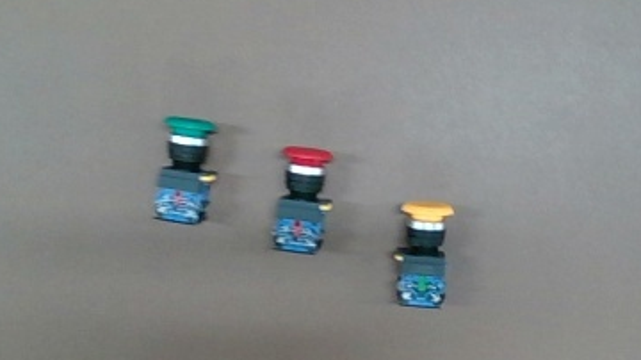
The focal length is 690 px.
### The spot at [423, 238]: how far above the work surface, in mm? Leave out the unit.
27

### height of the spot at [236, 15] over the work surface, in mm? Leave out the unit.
0

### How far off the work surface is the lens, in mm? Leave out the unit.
541

